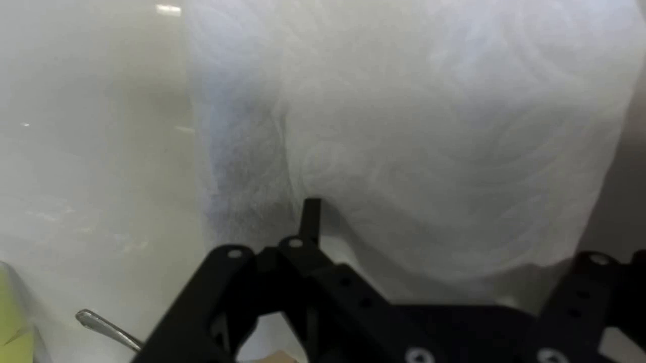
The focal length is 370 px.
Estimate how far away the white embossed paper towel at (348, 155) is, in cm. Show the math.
Physical span ≈ 16.4 cm
Edges: (199, 155), (614, 155)
Span in pixels = 614 - 199 = 415 px
Depth = focal length · physical span / span in pixels = 370 · 16.4 / 415 = 14.6 cm
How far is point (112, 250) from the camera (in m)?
0.232
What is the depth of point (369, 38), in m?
0.130
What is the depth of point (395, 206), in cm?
15.6
